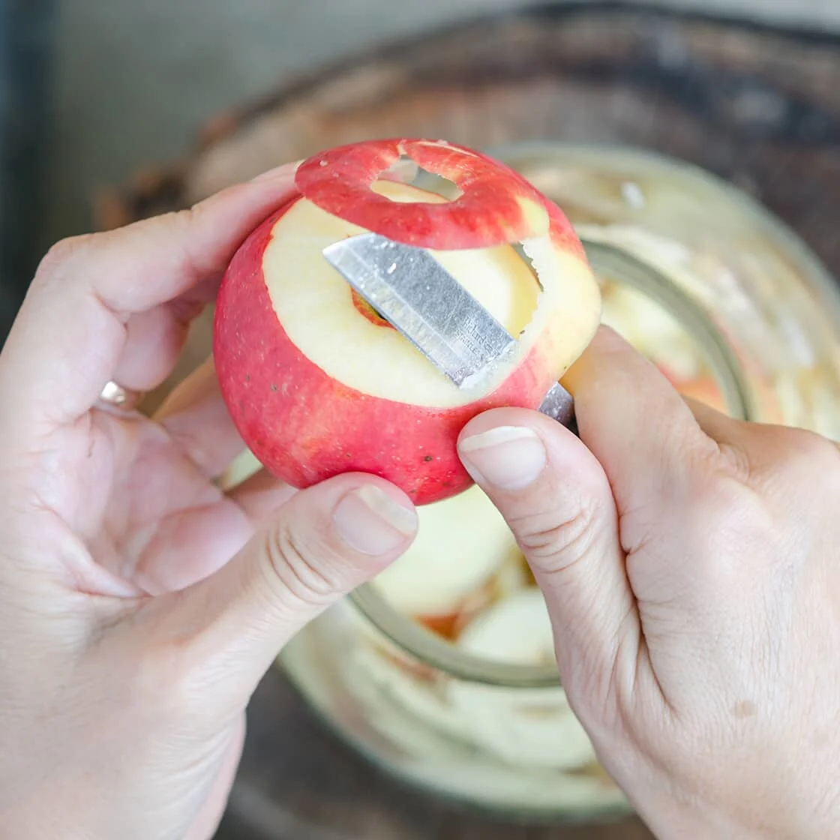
(1) Tell me how far into the scene the apple located at (364, 364) sits, measured from the camera. Report lengths in cm.
Solution: About 25.5 cm
(2) How far is the spot at (814, 593) away from the apple located at (364, 364)? Report lengths in cm.
Solution: About 10.2 cm
(3) the depth at the spot at (133, 559)? Report lengths in cm.
Solution: About 32.5 cm
(4) Is the camera more than 55 cm away from the spot at (814, 593)? (yes/no)
Solution: No
(5) Depth estimate for the spot at (340, 496), please. Report lengths in cm.
Solution: About 25.4 cm
(6) Is the spot at (317, 325) out past 10 cm from the camera? (yes/no)
Solution: Yes
(7) If you stretched a string from the spot at (133, 559) straight to the spot at (317, 325), how long would it be? Report lengths in cm.
Solution: About 9.9 cm
